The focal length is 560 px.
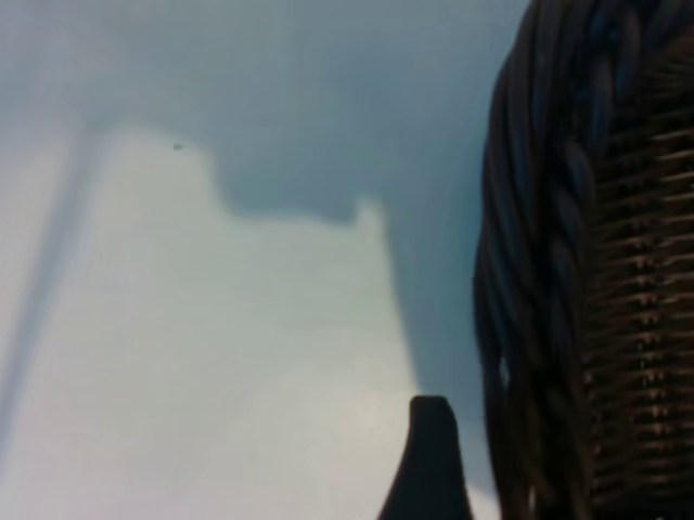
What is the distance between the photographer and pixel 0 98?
145 millimetres
